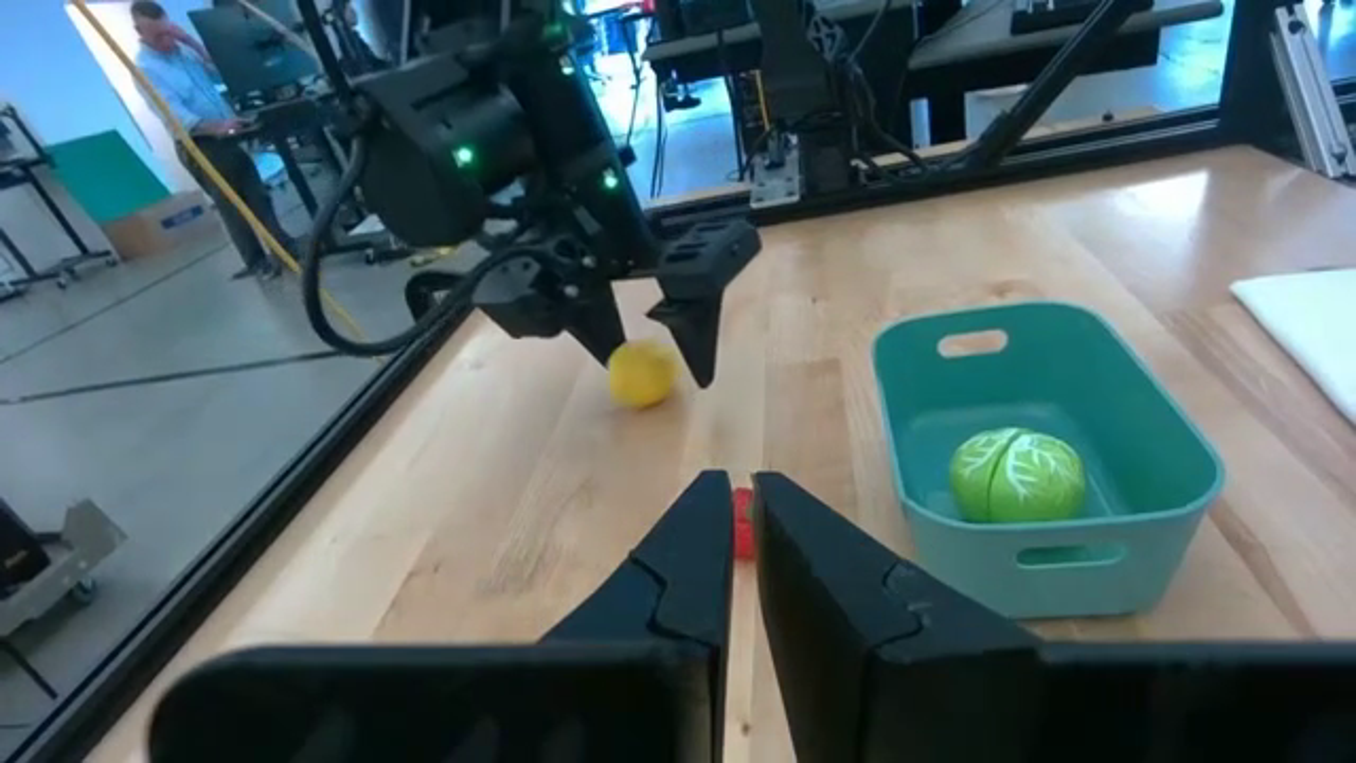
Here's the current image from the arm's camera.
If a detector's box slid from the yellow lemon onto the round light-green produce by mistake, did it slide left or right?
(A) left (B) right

B

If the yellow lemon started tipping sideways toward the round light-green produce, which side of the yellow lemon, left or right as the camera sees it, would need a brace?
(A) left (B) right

B

